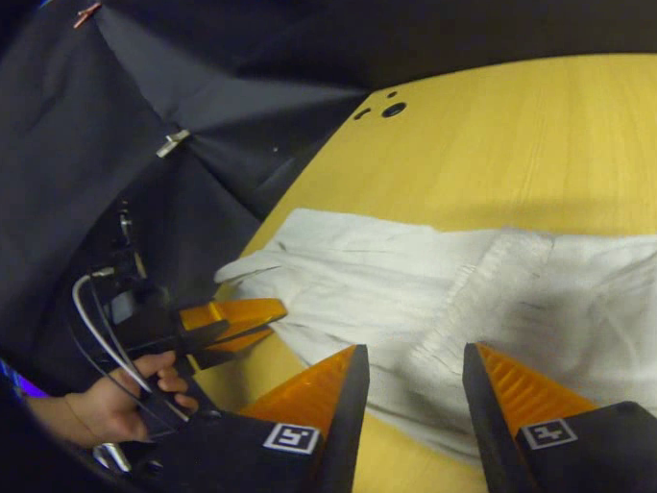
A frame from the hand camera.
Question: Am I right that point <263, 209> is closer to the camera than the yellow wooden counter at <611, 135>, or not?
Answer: no

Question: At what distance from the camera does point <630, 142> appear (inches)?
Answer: Somewhere near 7.8 in.

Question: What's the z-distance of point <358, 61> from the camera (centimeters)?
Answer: Roughly 48.1 cm.

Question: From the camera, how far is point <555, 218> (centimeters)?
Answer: Estimated at 22.9 cm.

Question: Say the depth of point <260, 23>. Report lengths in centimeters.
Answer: 41.9 cm from the camera.

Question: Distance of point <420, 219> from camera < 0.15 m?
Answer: no

